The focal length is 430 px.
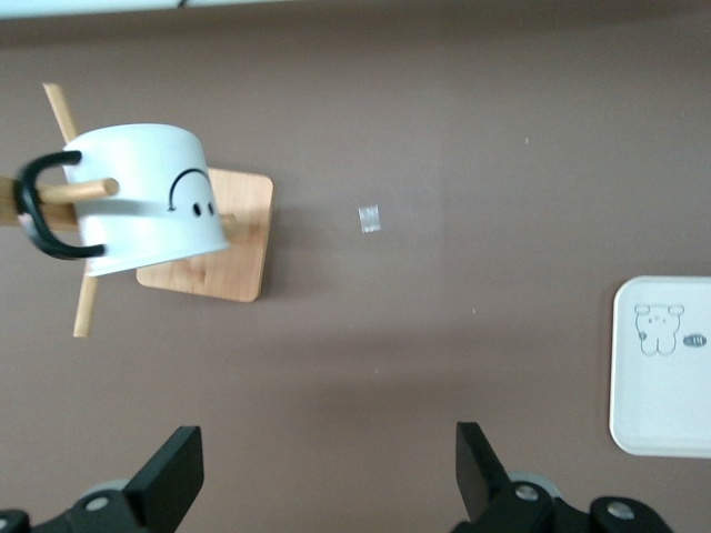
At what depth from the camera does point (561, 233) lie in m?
0.530

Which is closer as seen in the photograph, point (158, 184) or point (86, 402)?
point (158, 184)

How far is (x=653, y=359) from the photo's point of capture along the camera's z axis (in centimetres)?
52.7

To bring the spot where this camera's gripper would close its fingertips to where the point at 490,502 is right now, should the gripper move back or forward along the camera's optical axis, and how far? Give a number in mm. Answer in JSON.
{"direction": "back", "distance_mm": 53}

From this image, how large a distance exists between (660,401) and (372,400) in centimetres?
35.6

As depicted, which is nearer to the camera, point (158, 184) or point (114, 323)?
point (158, 184)

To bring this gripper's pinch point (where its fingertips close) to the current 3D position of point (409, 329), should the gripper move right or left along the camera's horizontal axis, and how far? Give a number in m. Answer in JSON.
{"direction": "right", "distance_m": 0.074}

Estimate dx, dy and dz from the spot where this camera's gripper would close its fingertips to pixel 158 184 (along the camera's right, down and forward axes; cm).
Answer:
(-10.9, -11.4, 9.1)

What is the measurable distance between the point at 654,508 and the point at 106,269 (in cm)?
66.2

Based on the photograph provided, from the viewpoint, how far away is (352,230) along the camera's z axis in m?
0.542

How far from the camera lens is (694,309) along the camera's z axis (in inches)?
20.59

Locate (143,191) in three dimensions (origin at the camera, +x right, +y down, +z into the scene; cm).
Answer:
(-12.7, -4.7, 25.2)

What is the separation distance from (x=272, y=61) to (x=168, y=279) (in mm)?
306

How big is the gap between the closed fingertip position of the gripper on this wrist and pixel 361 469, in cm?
43.3

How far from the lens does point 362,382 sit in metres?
0.548

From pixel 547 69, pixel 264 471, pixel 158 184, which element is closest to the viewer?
pixel 158 184

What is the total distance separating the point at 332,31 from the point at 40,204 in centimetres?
41.5

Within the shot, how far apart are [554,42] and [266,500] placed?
68.4 centimetres

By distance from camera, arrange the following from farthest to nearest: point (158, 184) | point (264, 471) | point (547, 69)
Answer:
1. point (264, 471)
2. point (547, 69)
3. point (158, 184)

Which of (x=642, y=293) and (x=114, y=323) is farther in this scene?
(x=114, y=323)

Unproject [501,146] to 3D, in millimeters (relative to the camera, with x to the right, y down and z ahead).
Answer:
(176, -155, 530)

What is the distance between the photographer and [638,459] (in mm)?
533

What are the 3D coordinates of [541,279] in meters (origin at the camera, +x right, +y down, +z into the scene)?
(0.227, 0.010, 0.533)

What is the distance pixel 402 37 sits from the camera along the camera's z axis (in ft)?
1.742

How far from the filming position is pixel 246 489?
0.561 meters

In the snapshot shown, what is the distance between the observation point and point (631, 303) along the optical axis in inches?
20.70

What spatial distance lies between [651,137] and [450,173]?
247mm
